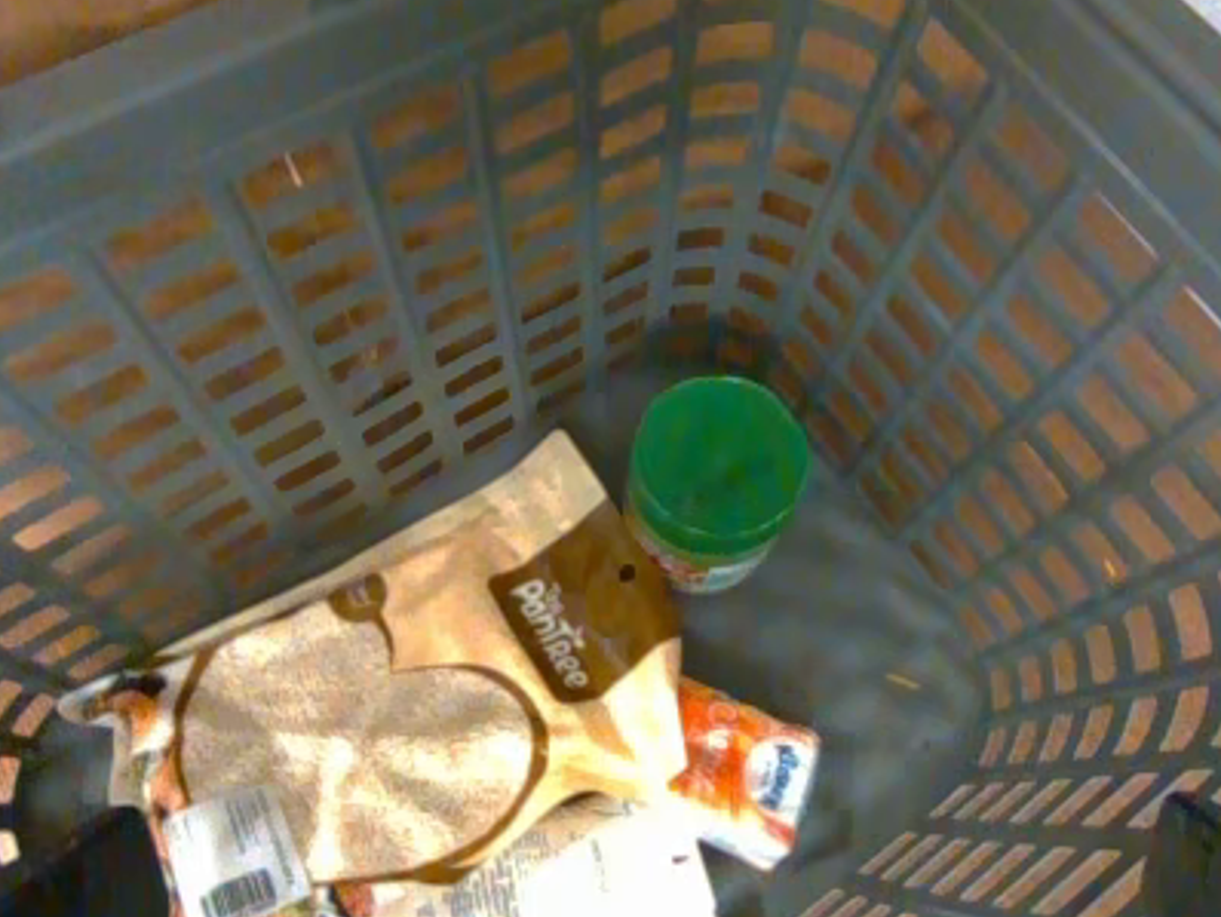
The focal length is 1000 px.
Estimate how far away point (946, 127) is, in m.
0.298
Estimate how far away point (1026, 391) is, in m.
0.326
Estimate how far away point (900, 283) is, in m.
0.353
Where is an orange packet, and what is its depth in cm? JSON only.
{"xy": [743, 780], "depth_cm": 38.4}
